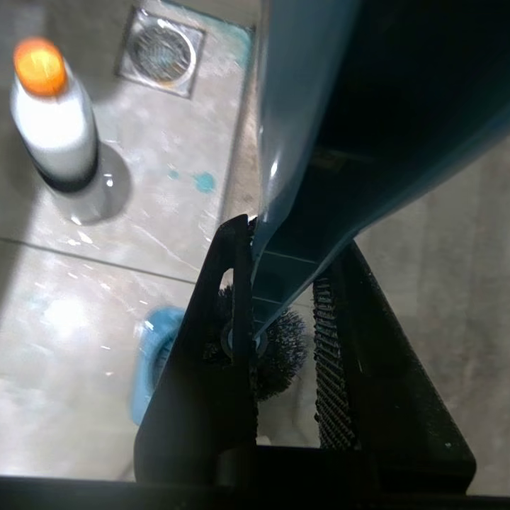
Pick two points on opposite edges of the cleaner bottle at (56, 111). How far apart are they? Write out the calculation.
Real size ≈ 5.6 cm
Edges: (18, 130), (88, 97)
Size in pixels = √((88 - 18)² + (130 - 97)²) = 77 px
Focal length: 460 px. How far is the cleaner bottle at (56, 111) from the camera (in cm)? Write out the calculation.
Distance = focal length × real size / size in pixels = 460 × 5.6 / 77 = 33.5 cm
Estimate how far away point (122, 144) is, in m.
0.570
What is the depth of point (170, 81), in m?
0.595
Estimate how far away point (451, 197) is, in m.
0.642
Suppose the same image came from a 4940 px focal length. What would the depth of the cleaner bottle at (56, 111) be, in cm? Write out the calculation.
Distance = focal length × real size / size in pixels = 4940 × 5.6 / 77 = 359.3 cm
